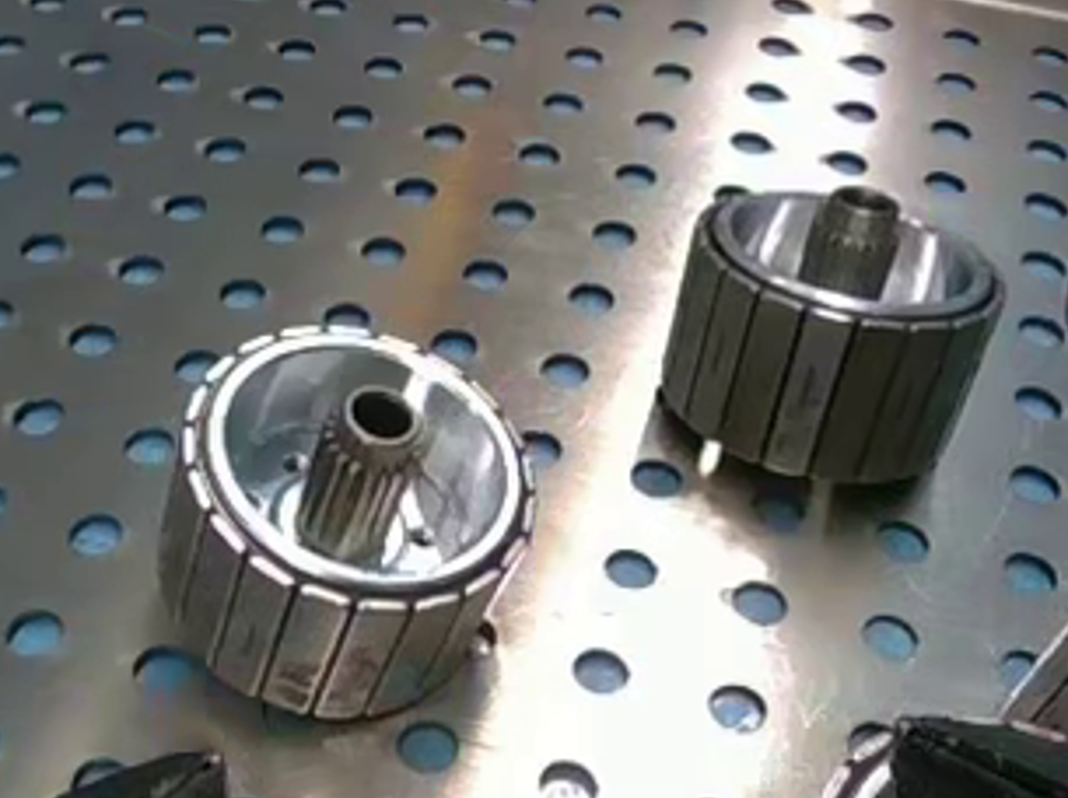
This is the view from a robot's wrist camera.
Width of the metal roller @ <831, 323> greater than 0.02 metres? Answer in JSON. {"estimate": true}
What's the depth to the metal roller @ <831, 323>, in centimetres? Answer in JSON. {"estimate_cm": 15.5}
